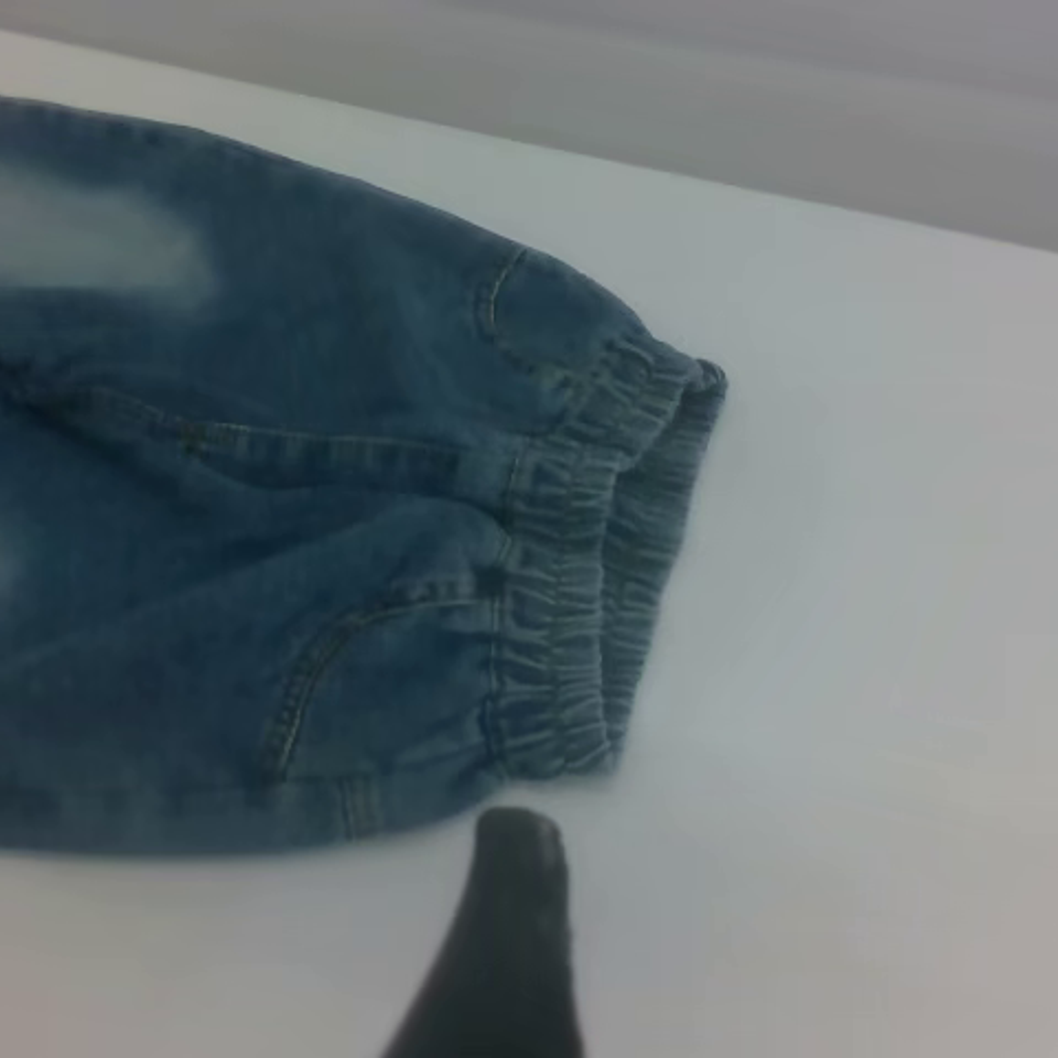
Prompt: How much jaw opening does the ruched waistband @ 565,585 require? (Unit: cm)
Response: 6.4 cm

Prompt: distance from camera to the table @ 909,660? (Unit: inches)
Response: 20.6 in

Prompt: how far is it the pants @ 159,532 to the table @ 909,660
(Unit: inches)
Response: 11.8 in

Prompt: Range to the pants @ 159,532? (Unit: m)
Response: 0.539 m

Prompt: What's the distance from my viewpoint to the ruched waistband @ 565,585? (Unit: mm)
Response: 510 mm

